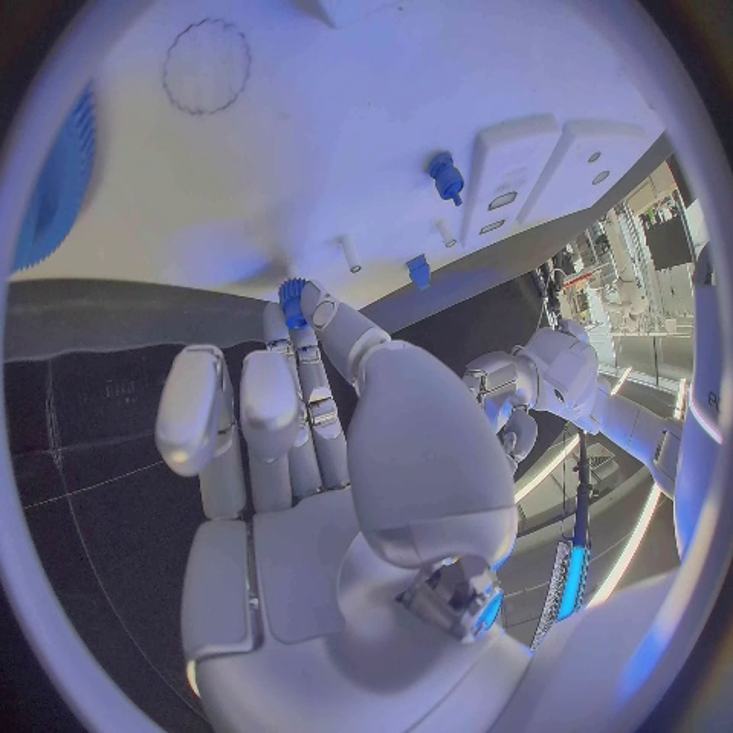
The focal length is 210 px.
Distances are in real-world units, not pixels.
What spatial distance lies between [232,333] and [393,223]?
18.3 centimetres

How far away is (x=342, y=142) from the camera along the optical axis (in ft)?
0.207

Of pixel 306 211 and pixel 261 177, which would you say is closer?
pixel 261 177

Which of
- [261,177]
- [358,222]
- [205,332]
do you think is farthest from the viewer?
[205,332]

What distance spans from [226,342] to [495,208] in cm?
28.3

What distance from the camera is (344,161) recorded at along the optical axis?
0.072 m

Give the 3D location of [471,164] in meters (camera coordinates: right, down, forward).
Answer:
(0.064, -0.093, 0.087)

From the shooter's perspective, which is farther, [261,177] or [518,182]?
[518,182]

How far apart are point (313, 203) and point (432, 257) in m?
0.156

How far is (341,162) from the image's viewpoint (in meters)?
0.072

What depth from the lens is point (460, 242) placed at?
17.9 cm

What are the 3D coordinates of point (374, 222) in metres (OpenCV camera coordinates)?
(0.010, -0.074, 0.120)

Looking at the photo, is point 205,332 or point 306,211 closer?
point 306,211

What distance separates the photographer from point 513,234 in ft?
0.640

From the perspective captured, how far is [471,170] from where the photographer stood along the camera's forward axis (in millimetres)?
91

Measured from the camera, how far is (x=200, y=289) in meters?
0.114

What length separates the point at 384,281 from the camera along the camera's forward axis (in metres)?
0.226

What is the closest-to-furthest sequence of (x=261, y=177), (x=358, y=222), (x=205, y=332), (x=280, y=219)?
1. (x=261, y=177)
2. (x=280, y=219)
3. (x=358, y=222)
4. (x=205, y=332)

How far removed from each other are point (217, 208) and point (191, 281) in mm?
52

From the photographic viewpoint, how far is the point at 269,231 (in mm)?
94

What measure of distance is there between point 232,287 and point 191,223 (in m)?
0.061

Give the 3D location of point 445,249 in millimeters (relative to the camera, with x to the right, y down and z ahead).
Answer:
(89, -97, 192)

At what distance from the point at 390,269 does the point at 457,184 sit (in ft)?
0.389
